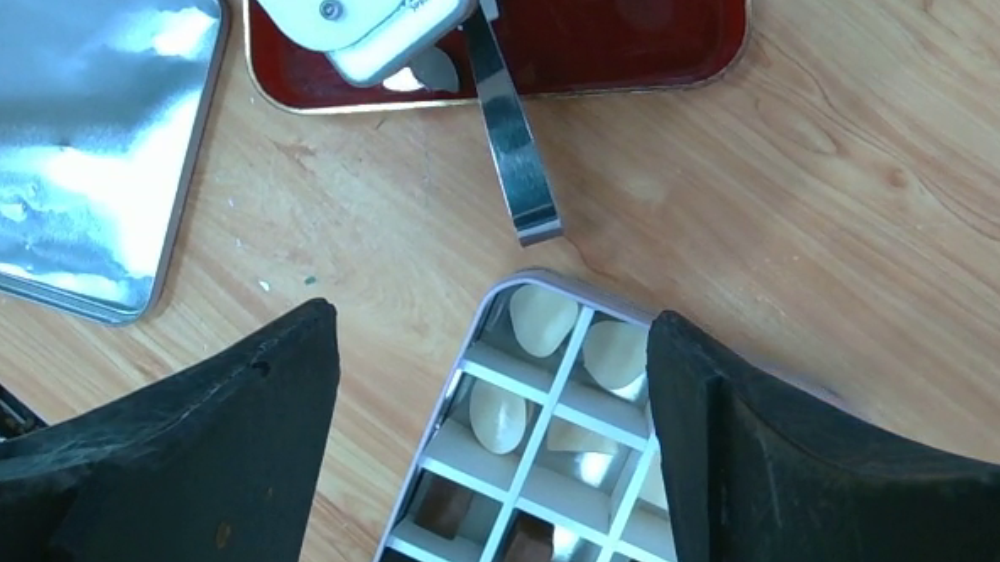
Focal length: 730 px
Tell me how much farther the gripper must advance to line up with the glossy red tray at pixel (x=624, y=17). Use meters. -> 0.224 meters
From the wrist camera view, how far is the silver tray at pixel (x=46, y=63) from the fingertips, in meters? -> 0.360 meters
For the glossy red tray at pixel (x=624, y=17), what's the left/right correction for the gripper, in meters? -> 0.056 meters right
